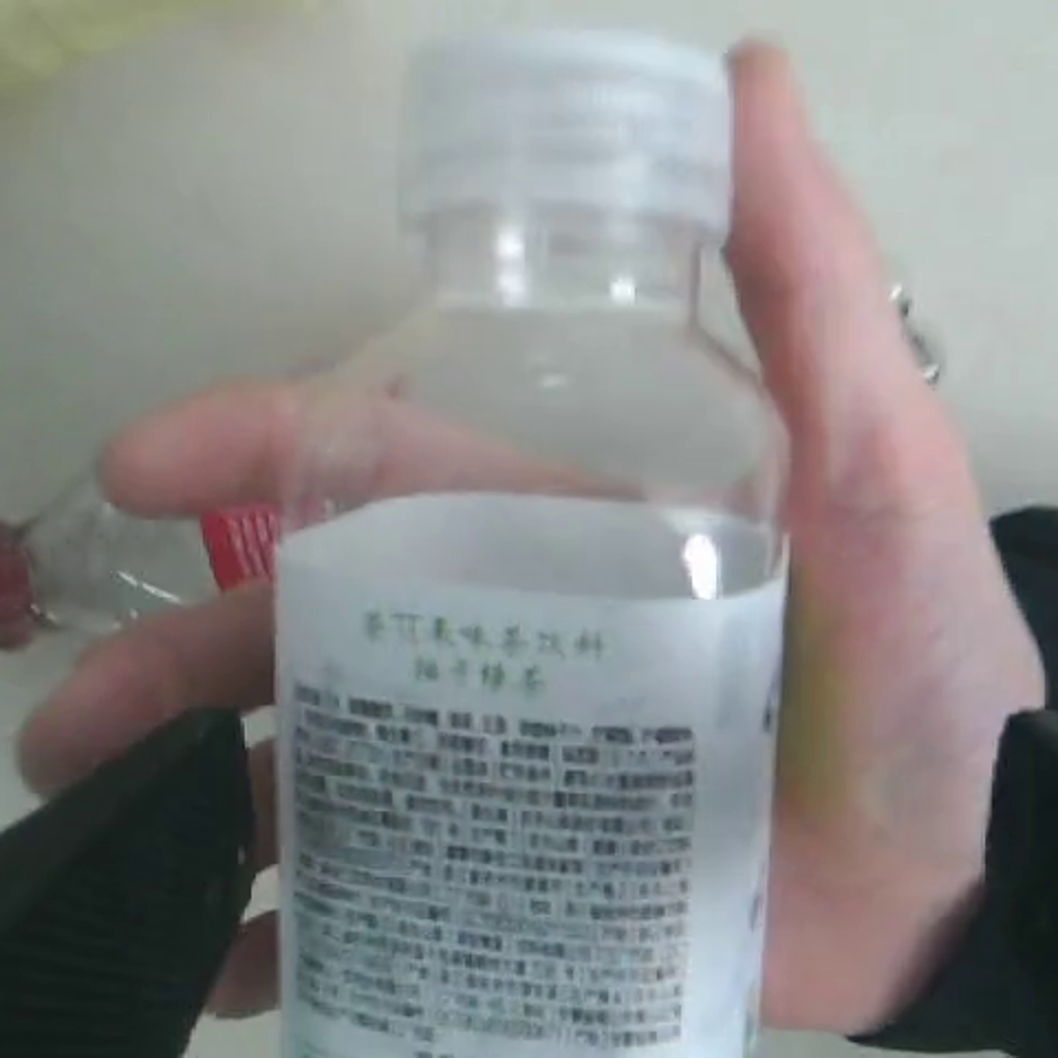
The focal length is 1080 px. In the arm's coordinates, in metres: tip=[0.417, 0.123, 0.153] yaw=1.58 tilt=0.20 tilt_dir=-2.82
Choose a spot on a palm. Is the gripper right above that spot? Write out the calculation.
Palm: at (889, 642)
Spot straight below the gripper: (632, 791)
Gap right in the image ~ 0.032 m
Gap up in the image ~ 0.012 m
Image right, in the arm's axes = (cos(yaw), sin(yaw)) = (cos(1.58), sin(1.58)) = (-0.009, 1.000)
Image up, in the arm's axes = (-sin(yaw), cos(yaw)) = (-1.000, -0.009)
Move = gap right * image right + gap up * image up = 0.032 * (-0.009, 1.000) + 0.012 * (-1.000, -0.009) = (-0.012, 0.032) m
Target = tip + move = (0.417, 0.123) + (-0.012, 0.032) = (0.405, 0.155) m
Distance to move = sqrt((-0.012)**2 + 0.032**2) = 0.034 m
Lined up (within 0.02 m)? 0.034 >= 0.02, so no
